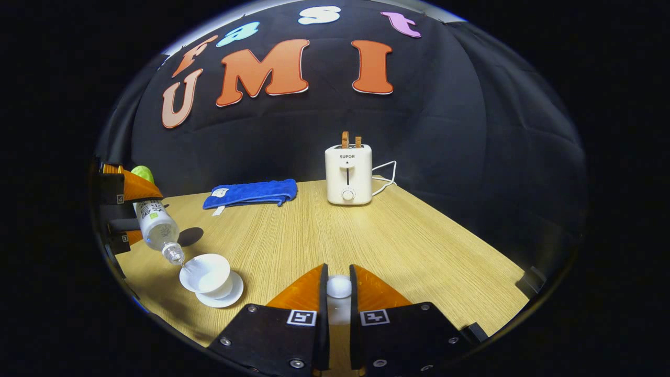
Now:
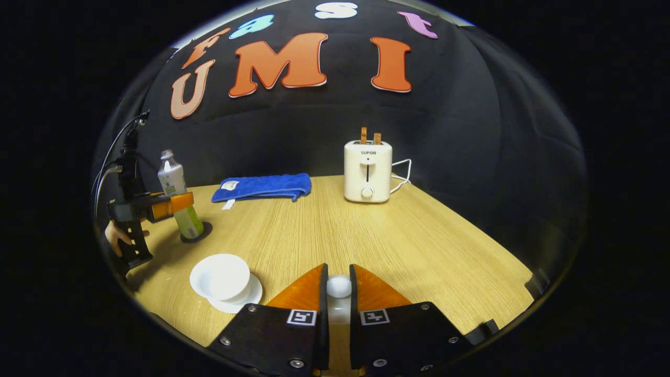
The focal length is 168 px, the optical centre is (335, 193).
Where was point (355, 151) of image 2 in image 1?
[334, 155]
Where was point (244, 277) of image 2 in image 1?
[225, 273]
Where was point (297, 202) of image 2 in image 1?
[282, 207]
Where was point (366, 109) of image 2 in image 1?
[349, 113]
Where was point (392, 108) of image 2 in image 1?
[375, 111]
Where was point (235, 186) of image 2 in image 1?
[224, 193]
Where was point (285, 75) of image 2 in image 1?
[268, 83]
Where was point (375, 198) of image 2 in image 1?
[356, 200]
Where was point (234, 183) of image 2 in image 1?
[224, 190]
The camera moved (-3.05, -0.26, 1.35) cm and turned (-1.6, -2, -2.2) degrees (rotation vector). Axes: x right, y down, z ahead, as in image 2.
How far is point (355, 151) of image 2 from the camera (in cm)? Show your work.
Match in image 1: (334, 155)
Lens distortion: too large to triangulate
Estimated depth ≈ 39.1 cm
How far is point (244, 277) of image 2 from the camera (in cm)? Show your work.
Match in image 1: (225, 273)
Lens distortion: too large to triangulate
Estimated depth ≈ 13.2 cm
